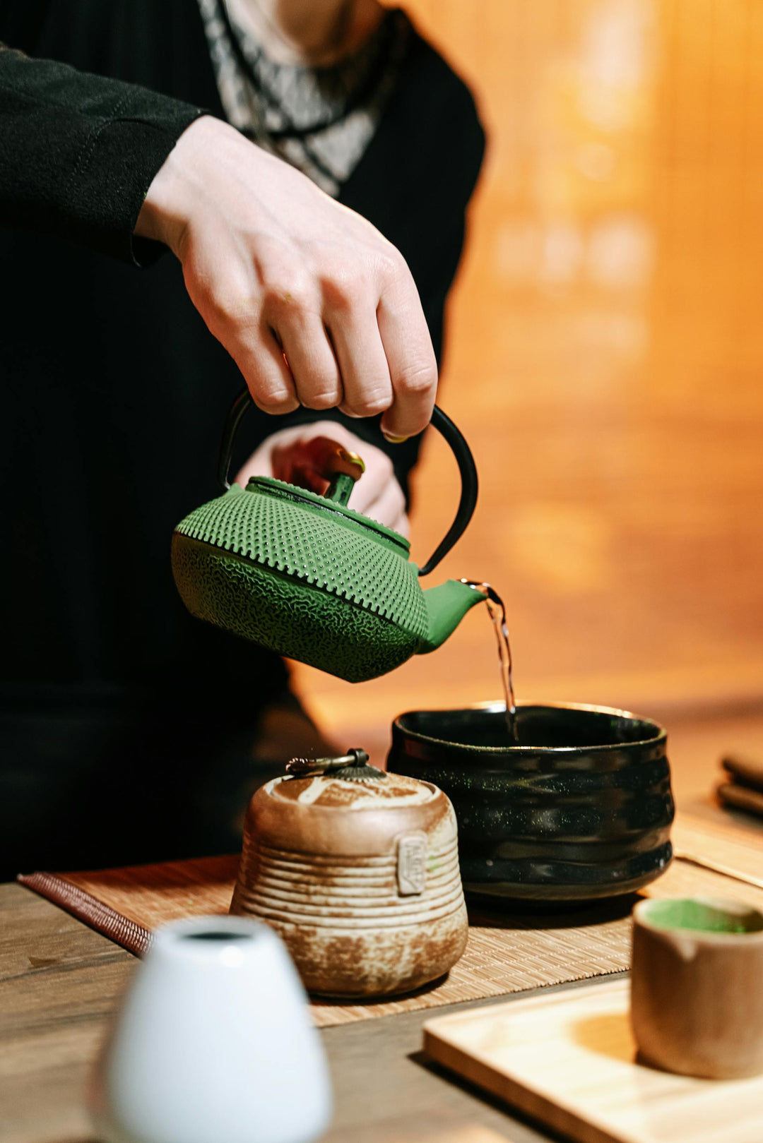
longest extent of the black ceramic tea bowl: 13.7 cm
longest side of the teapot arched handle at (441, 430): 12.8 cm
